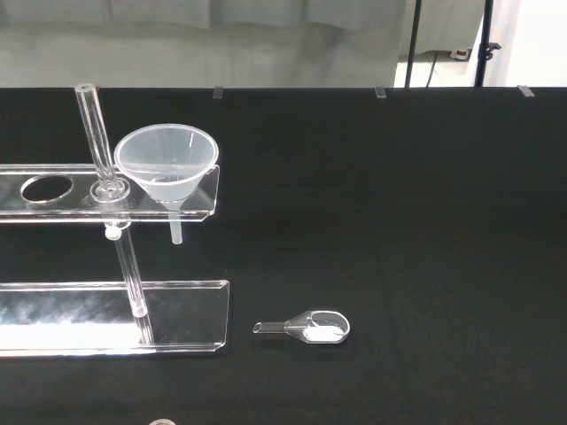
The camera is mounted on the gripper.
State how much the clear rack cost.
The photo can't show what the clear rack cost, so I can't tell.
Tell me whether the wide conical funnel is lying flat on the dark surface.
No, the conical funnel is sitting upright in the clear rack.
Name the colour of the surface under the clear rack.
Black
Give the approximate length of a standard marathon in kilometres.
About 42 kilometres
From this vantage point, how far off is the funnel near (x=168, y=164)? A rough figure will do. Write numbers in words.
Twenty inches.
